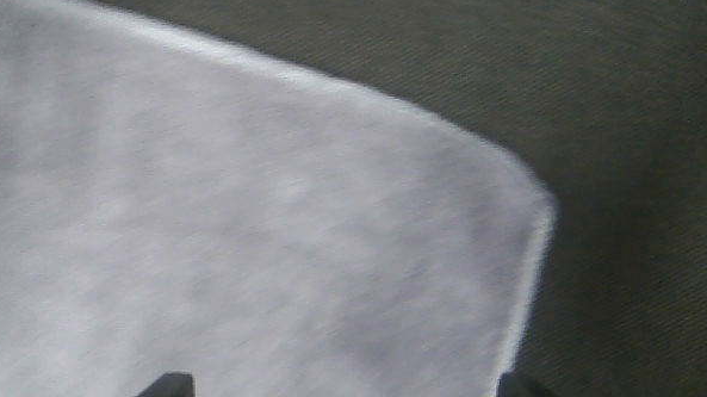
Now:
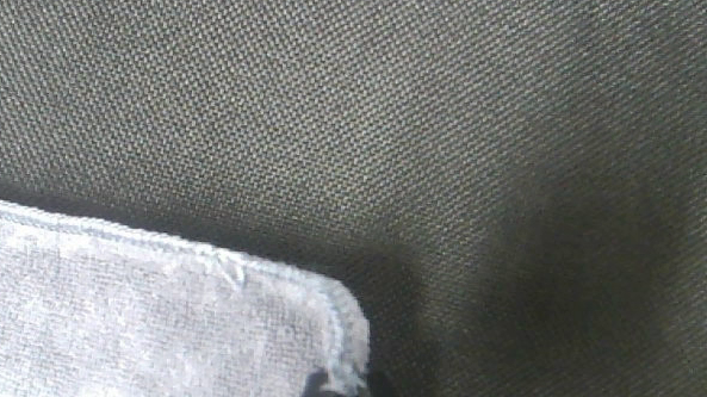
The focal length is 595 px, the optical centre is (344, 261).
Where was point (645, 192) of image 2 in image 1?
out of view
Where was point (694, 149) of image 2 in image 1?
out of view
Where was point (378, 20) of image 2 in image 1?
out of view
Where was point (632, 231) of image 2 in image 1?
out of view
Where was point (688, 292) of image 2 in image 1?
out of view
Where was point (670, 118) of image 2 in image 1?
out of view
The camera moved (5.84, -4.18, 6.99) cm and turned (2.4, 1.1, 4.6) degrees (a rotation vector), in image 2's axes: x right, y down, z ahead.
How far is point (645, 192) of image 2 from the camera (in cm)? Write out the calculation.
Match in image 1: out of view, so can't triangulate
Estimated depth ~ 15.4 cm
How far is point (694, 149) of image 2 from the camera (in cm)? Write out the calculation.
Match in image 1: out of view, so can't triangulate
Estimated depth ~ 15.4 cm
